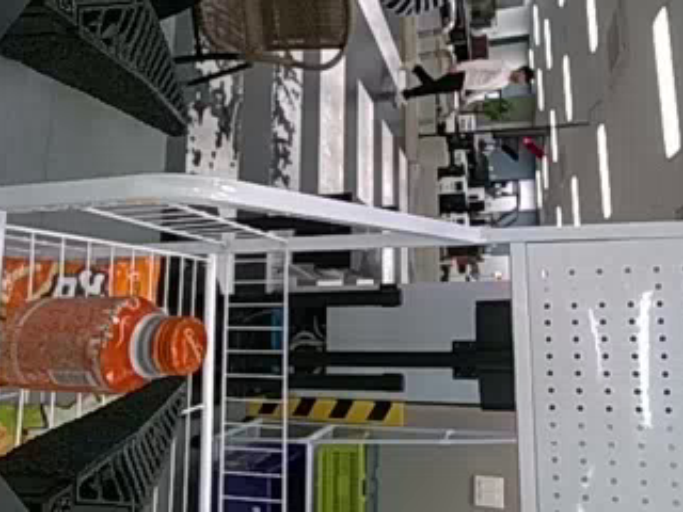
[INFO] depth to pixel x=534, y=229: 44.7cm
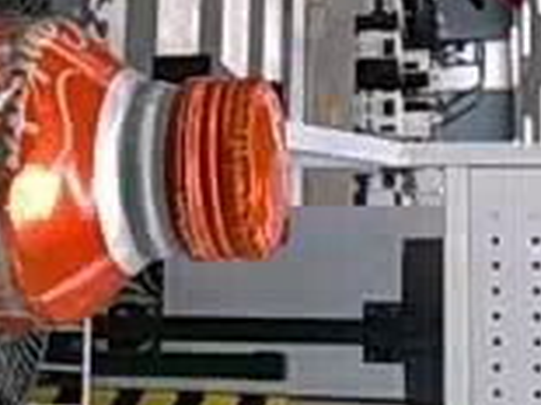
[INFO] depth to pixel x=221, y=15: 411.4cm
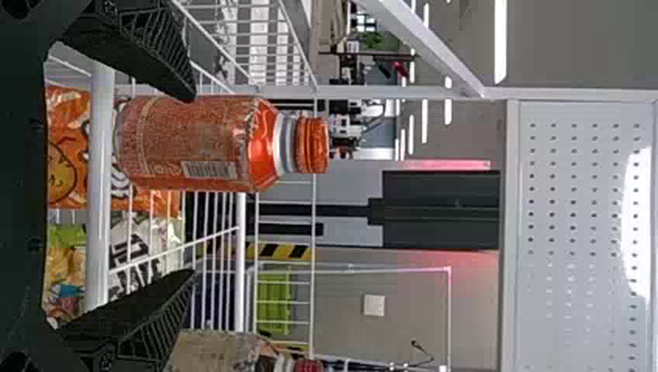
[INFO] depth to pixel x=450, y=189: 138.4cm
